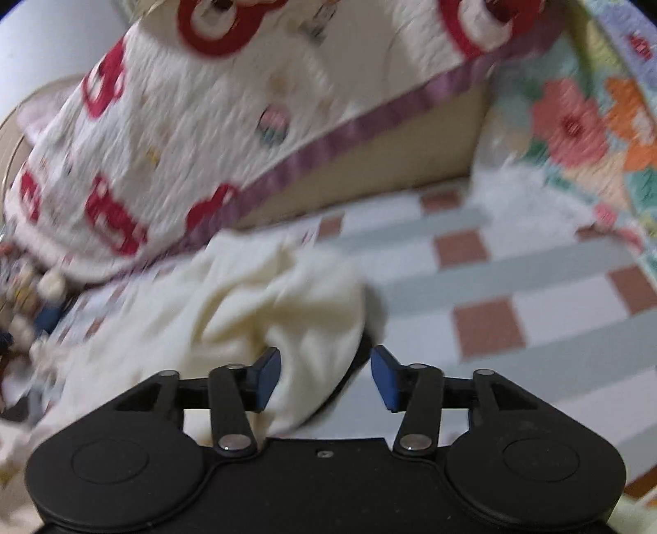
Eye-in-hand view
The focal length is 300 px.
Looking at this photo, is point <385, 235> or the white blanket near <173, 136> farther from where the picture was taken? Format: JSON

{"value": "white blanket near <173, 136>"}

What distance separates point <470, 132> from the camera? Use mm. Format: JSON

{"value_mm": 439}

Work out whether point <351, 114> or point <279, 461> is the more distant one. Format: JSON

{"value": "point <351, 114>"}

Judging from the image, how far is point <351, 114> from the white blanket near <173, 136>? Use mm. Format: JSON

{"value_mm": 363}

